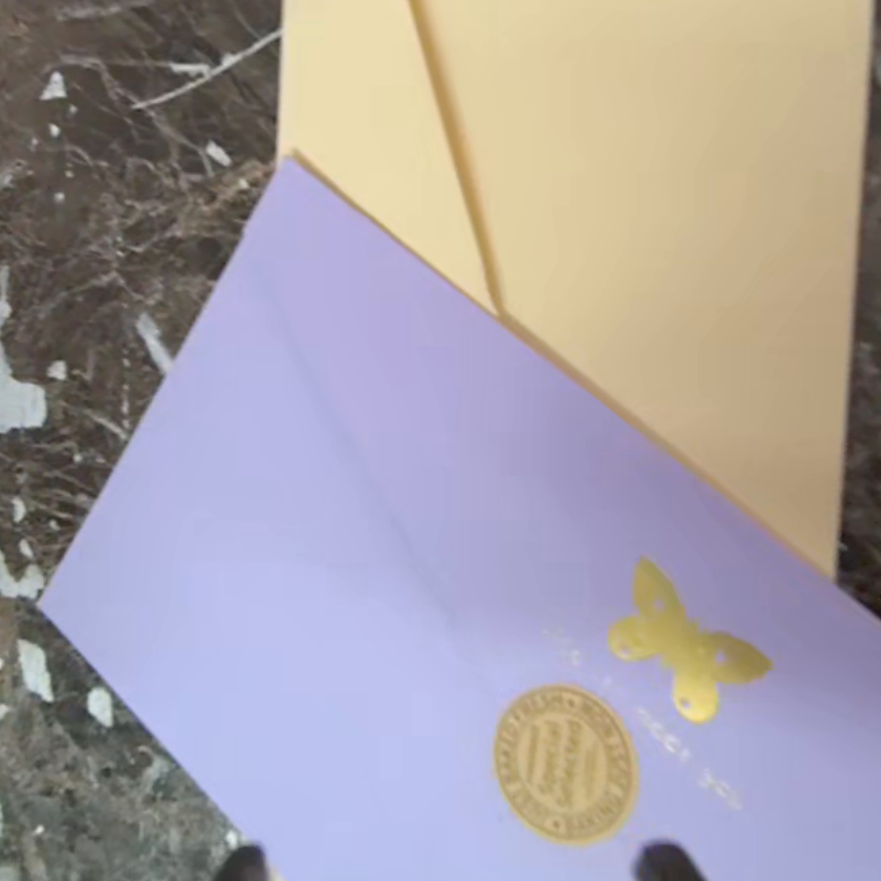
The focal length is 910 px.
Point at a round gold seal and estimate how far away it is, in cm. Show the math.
Position in the image: (559, 747)
Endpoints: (495, 763), (636, 763)
Apparent span = 636 − 495 = 141 px
Real span ≈ 2.5 cm
Depth = focal length × real span ÷ apparent span = 910 × 2.5 ÷ 141 = 16.1 cm
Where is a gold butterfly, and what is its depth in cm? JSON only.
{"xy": [713, 658], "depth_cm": 15.1}
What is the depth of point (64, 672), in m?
0.211
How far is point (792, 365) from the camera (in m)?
0.148
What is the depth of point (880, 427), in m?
0.144
